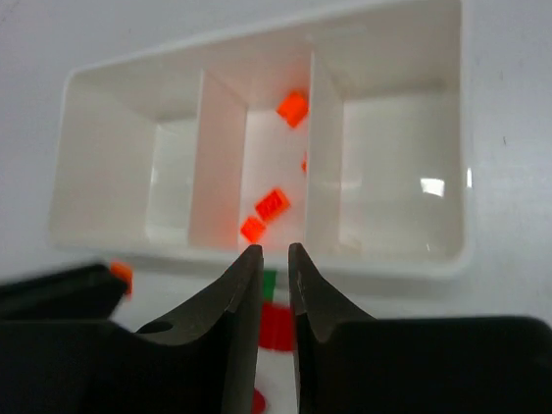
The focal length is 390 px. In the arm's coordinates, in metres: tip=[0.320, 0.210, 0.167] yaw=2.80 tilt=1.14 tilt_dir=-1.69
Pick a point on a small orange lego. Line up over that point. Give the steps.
Small orange lego: at (292, 110)
Where the gripper would land: (323, 259)
Gap right in the image ≈ -0.046 m
Gap up in the image ≈ 0.118 m
Image right, in the arm's axes = (cos(yaw), sin(yaw)) = (cos(2.80), sin(2.80)) = (-0.942, 0.335)
Image up, in the arm's axes = (-sin(yaw), cos(yaw)) = (-0.335, -0.942)
Move = gap right * image right + gap up * image up = -0.046 * (-0.942, 0.335) + 0.118 * (-0.335, -0.942) = (0.004, -0.127) m
Target = tip + move = (0.320, 0.210) + (0.004, -0.127) = (0.324, 0.083) m
Length of the move = sqrt(0.004^2 + (-0.127)^2) = 0.127 m
Lined up before moving (within 0.02 m)? 0.127 >= 0.02, so no
